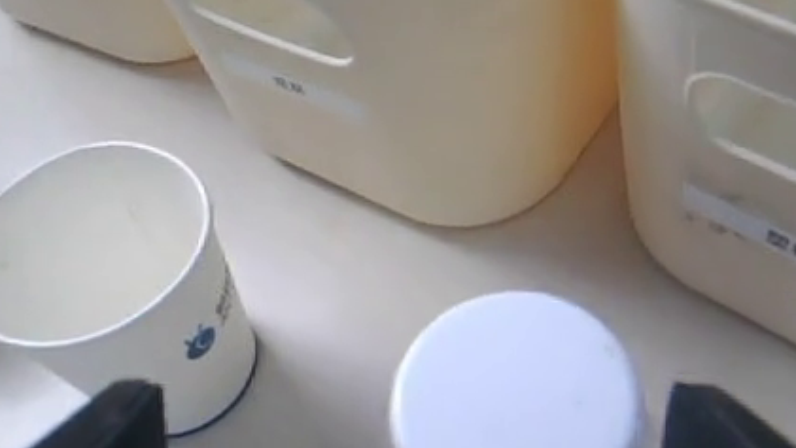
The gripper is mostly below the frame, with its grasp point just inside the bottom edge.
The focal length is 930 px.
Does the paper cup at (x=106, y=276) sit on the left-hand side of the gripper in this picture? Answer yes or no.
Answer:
yes
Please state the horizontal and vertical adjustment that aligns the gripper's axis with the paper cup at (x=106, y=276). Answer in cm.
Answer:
10.7 cm left / 6.8 cm down
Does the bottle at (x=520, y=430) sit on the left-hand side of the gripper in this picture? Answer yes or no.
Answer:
no
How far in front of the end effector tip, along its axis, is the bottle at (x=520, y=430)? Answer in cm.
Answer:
~1.5 cm
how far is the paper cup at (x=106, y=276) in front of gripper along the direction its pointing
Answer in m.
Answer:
~0.196 m
